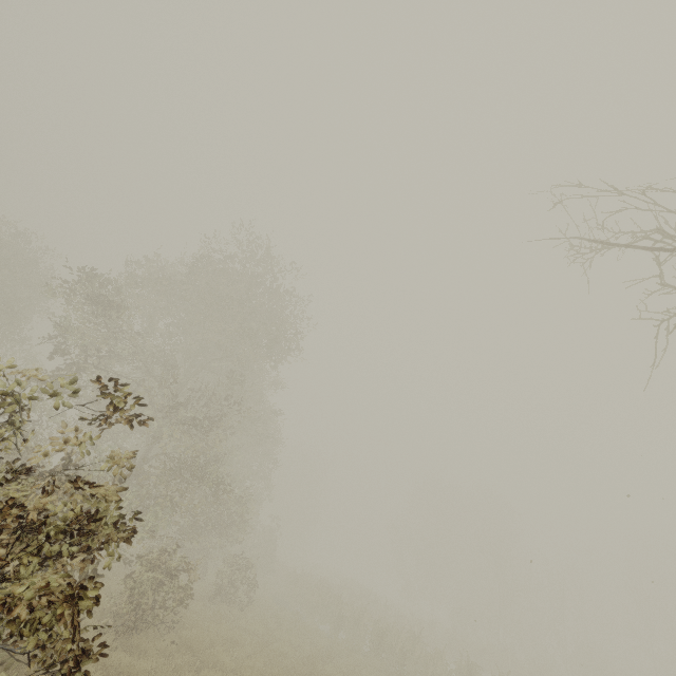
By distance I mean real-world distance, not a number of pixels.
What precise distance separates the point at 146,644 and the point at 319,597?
14.7 meters

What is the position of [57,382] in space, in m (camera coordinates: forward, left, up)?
(13.77, 11.42, -1.83)

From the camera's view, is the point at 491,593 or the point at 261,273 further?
the point at 491,593

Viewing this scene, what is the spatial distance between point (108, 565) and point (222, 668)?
9.75m

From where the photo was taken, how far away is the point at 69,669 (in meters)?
2.57

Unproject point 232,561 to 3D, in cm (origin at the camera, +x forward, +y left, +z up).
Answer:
(1669, 519, -1103)

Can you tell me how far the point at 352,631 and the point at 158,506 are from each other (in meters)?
13.5

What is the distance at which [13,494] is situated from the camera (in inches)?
119

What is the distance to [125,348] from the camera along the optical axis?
1573 cm

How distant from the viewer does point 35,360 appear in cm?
2427

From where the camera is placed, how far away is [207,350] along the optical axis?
22.0 metres

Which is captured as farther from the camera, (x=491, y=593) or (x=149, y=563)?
(x=491, y=593)

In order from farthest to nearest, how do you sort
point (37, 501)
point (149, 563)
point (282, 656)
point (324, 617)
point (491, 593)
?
point (491, 593) > point (324, 617) > point (282, 656) > point (149, 563) > point (37, 501)

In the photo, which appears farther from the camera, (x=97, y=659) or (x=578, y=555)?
(x=578, y=555)

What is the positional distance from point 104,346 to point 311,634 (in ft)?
56.7

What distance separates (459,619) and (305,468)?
2782 centimetres

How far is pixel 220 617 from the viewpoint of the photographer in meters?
13.0

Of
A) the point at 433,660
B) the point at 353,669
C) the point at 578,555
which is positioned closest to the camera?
the point at 353,669

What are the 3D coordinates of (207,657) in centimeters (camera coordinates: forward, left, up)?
(934, 361, -883)

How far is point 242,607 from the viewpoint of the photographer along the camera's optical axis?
1518cm
